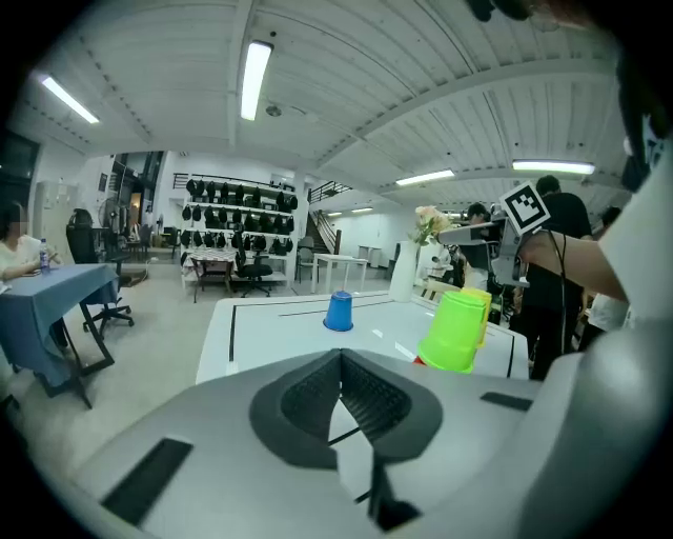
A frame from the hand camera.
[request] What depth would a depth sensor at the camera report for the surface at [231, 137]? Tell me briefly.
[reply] Depth: 2.04 m.
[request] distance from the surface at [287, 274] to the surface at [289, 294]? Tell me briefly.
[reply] Just about 0.78 m.
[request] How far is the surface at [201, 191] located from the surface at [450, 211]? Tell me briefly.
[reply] Close to 6.16 m.
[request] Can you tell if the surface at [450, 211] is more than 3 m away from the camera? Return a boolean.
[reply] True
